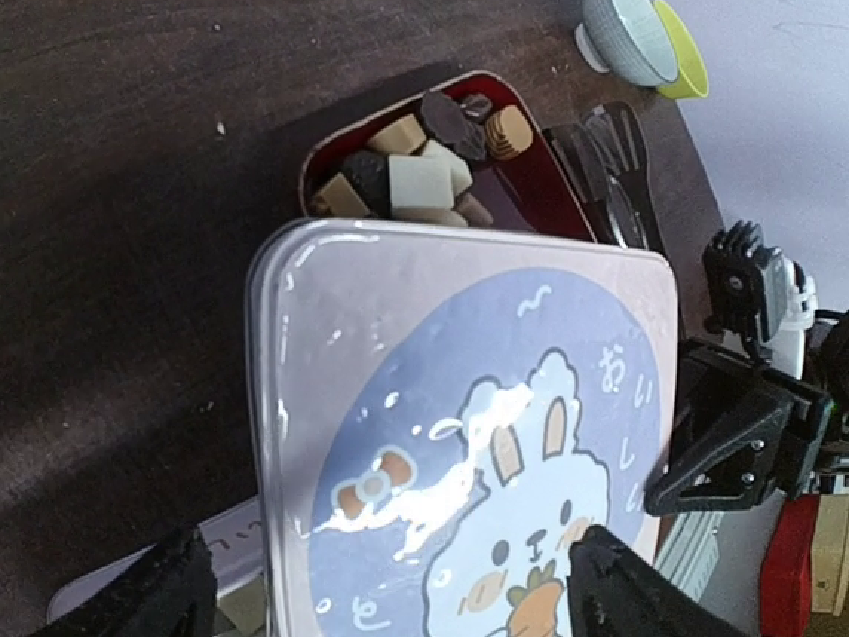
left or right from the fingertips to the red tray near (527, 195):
right
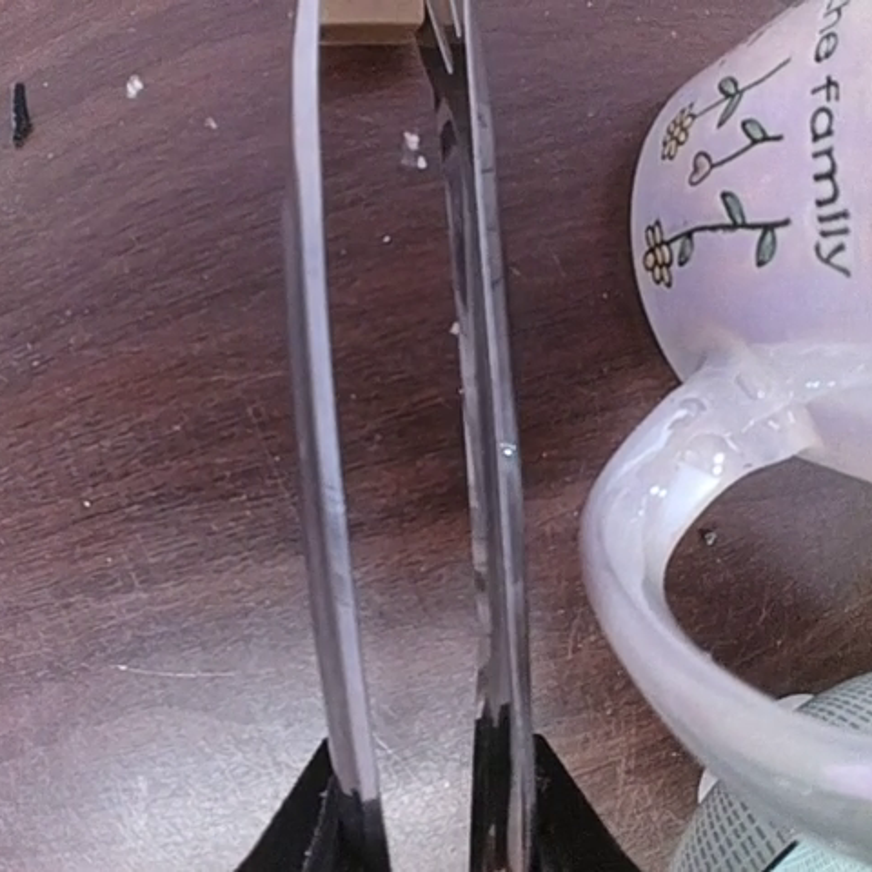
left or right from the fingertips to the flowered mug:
right
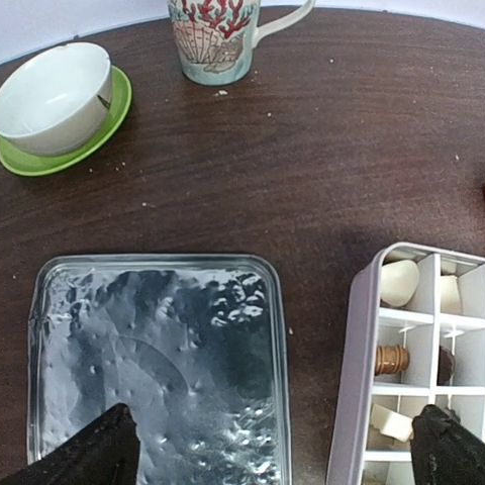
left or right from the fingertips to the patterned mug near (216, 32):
left
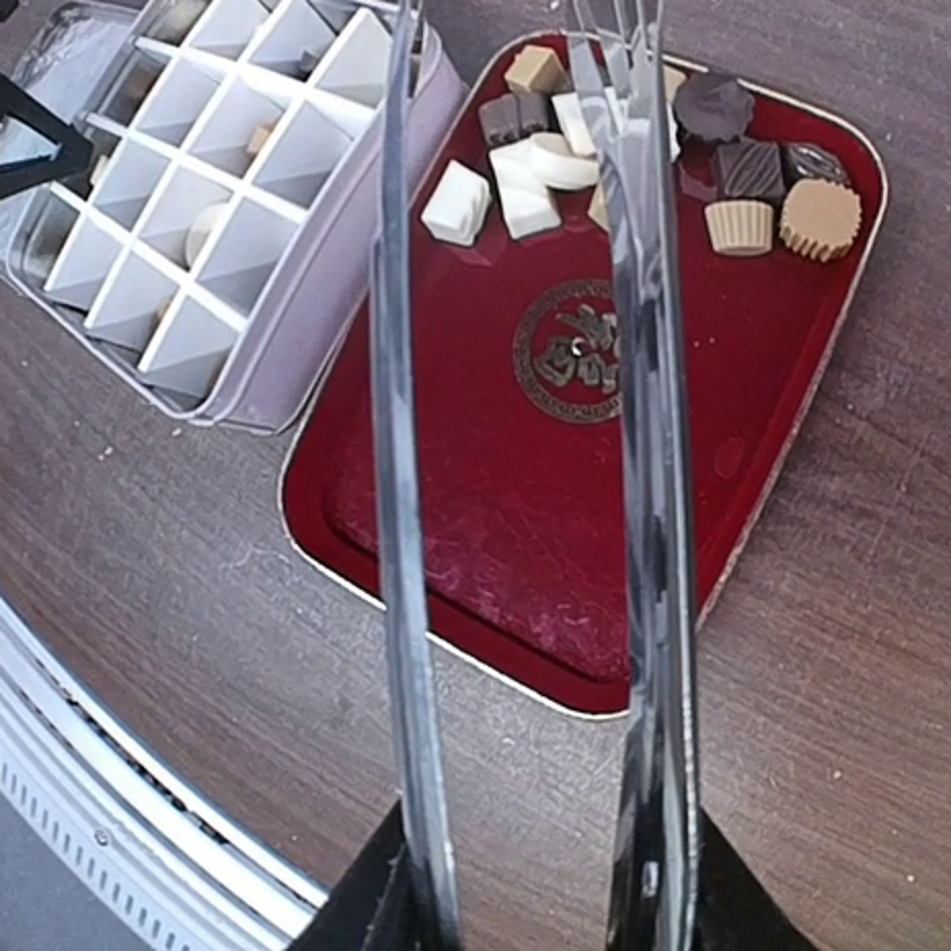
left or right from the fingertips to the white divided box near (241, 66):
left
